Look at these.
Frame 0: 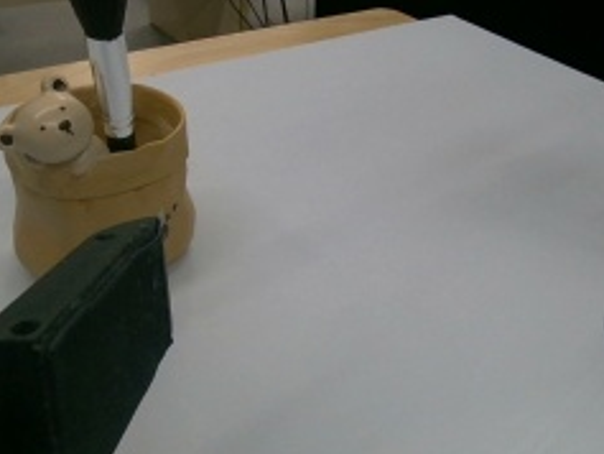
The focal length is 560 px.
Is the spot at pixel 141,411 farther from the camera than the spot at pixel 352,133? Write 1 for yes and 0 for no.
0
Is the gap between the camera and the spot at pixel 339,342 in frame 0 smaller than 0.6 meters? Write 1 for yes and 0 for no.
1
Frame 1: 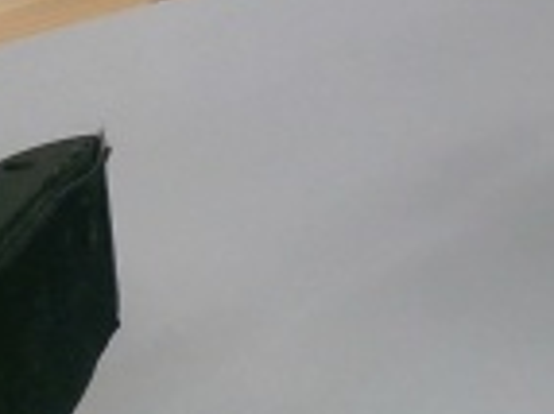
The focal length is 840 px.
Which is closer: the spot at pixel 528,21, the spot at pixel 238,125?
The spot at pixel 238,125.
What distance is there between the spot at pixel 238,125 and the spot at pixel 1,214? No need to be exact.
0.34 meters.
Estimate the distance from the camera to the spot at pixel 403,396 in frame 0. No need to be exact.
0.24 meters.
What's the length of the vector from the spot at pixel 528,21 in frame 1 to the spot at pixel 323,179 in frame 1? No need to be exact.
0.23 meters.
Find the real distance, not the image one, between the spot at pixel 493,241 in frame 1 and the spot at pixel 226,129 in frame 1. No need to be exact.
0.14 meters.
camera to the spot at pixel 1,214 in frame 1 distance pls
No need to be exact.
0.08 meters.
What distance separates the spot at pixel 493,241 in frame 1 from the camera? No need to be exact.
0.36 meters.
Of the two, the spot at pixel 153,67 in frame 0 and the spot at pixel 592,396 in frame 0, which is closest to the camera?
The spot at pixel 592,396 in frame 0.
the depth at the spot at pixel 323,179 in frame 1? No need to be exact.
0.39 meters.
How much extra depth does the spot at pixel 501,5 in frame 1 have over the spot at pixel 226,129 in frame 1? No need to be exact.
0.13 meters.
